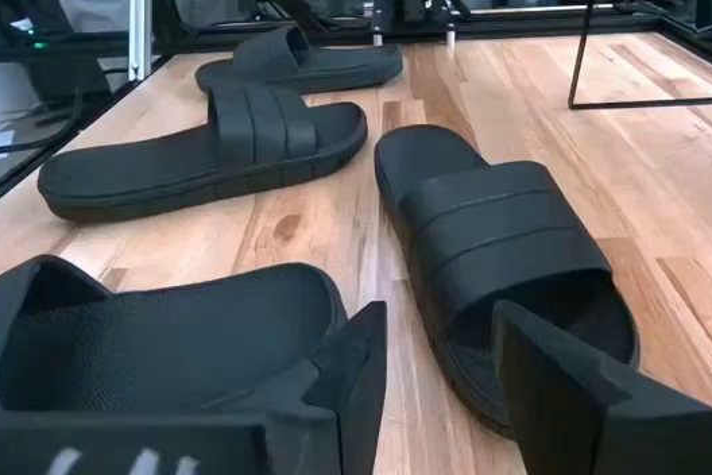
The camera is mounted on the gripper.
Input: Turn this picture through a full turn: is the textured footbed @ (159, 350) then on the right or left of it?
Output: left
Input: If you cut the photo in half but wanted to keep the textured footbed, which half would you keep, right or left?
Output: left
